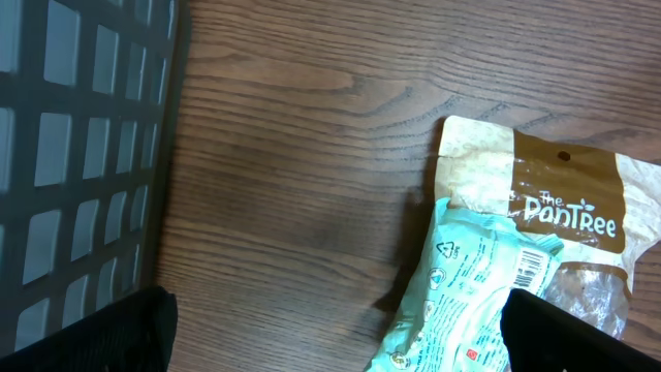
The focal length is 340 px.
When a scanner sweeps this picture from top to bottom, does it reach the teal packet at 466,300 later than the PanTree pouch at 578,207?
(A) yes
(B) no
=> A
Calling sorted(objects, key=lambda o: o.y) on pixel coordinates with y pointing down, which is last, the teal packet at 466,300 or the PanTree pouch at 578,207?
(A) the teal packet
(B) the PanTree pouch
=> A
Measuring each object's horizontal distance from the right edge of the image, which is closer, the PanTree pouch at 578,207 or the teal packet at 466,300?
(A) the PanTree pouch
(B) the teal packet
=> A
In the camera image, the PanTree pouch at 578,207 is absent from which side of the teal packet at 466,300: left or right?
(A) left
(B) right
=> A
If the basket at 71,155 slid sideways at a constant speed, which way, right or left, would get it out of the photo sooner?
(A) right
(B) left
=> B
